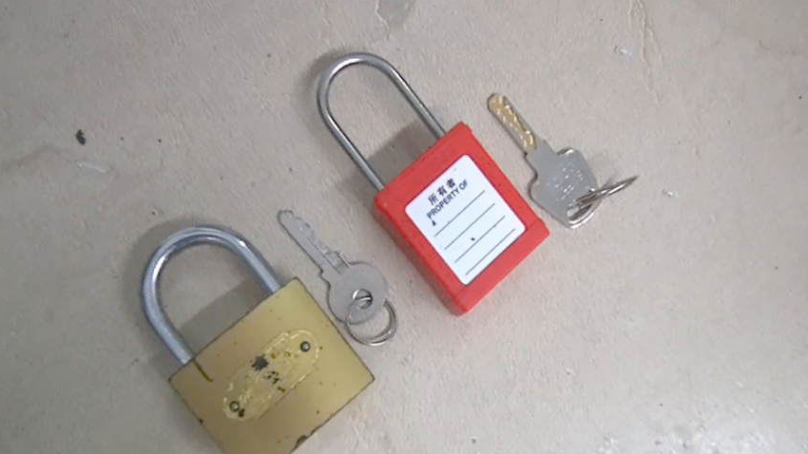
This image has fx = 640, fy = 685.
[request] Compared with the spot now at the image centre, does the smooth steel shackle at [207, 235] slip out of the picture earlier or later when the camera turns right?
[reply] Earlier.
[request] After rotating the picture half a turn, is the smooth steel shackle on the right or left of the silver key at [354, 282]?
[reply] Right.
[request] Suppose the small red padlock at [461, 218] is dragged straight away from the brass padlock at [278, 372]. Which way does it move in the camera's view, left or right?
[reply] Right.
